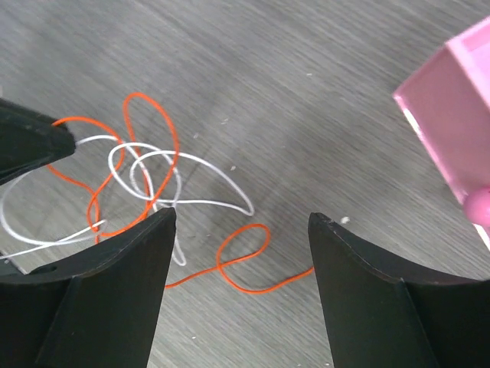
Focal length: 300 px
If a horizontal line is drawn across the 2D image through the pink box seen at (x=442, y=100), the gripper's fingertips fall below it.
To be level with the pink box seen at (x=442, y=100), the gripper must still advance 1.3 in.
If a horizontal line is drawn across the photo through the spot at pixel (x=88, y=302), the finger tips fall above it.
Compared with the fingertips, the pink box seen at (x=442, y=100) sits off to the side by 3.6 in to the right.
